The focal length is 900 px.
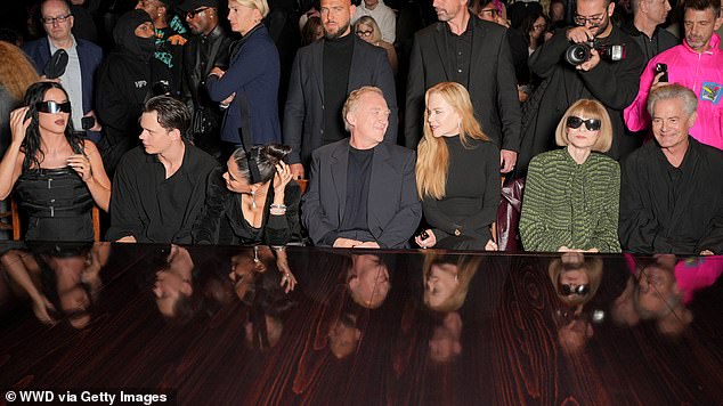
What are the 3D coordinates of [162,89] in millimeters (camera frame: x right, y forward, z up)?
(-1044, 4719, 595)

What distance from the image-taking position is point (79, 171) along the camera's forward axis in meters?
3.67

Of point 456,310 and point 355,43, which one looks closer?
point 456,310

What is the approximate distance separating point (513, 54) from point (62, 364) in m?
3.55

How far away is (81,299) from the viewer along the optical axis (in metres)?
2.23

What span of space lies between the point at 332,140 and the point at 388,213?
83 centimetres

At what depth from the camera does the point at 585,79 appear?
4.02 meters

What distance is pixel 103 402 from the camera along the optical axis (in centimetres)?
165

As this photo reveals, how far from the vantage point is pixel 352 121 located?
363cm

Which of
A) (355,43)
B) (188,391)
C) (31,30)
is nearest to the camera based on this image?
(188,391)

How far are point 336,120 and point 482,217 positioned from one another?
0.99 metres

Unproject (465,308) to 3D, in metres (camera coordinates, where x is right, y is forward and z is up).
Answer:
(0.25, 2.17, -0.25)

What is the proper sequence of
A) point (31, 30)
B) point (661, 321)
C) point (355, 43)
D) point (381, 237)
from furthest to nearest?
point (31, 30)
point (355, 43)
point (381, 237)
point (661, 321)

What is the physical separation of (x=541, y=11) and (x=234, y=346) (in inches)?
167

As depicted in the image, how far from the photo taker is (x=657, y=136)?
146 inches

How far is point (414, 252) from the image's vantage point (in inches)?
105

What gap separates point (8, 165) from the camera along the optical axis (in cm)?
370

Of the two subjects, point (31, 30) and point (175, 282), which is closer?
point (175, 282)

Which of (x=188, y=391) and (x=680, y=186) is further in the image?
(x=680, y=186)

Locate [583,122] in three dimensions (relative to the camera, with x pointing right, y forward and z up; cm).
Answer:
(88, 358, 32)

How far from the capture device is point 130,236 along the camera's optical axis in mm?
3607

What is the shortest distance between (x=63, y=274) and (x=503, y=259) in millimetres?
1243

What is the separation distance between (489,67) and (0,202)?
255 centimetres
